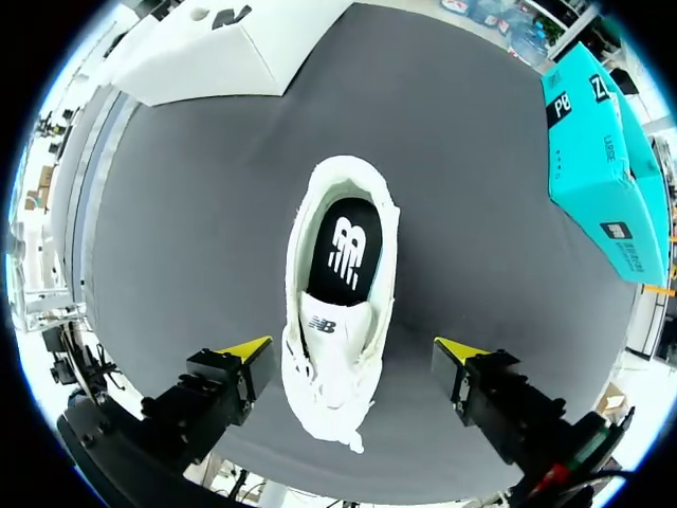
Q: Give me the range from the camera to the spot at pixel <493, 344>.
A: 236 mm
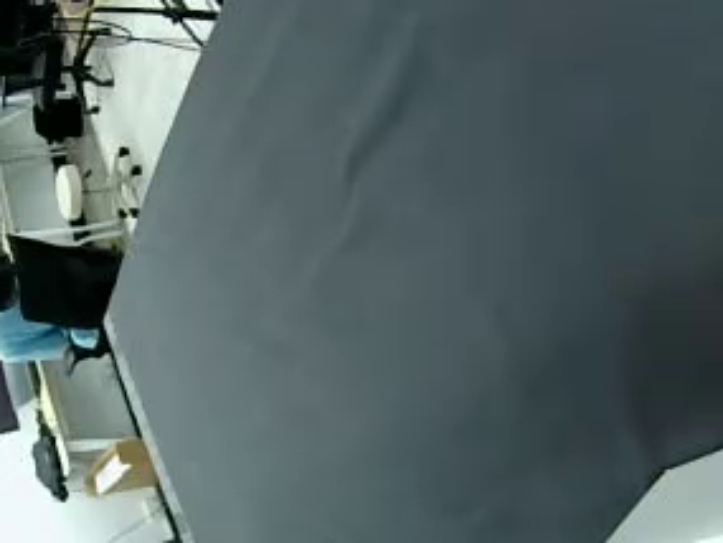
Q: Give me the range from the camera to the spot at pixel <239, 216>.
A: 677 mm
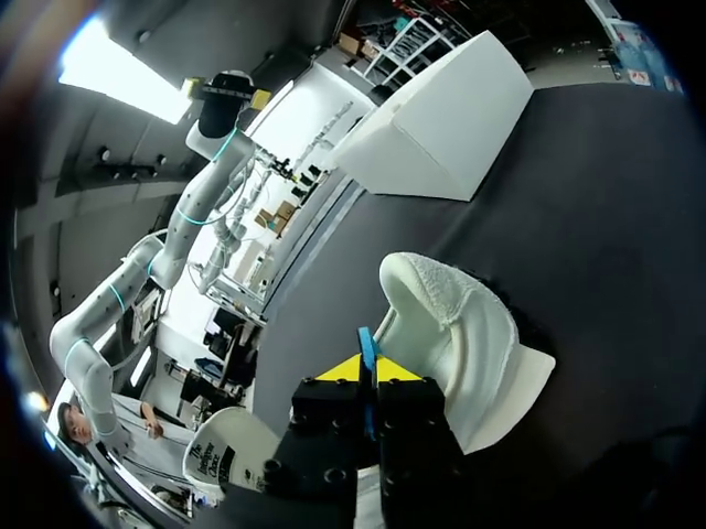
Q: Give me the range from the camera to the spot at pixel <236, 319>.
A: 1965 mm
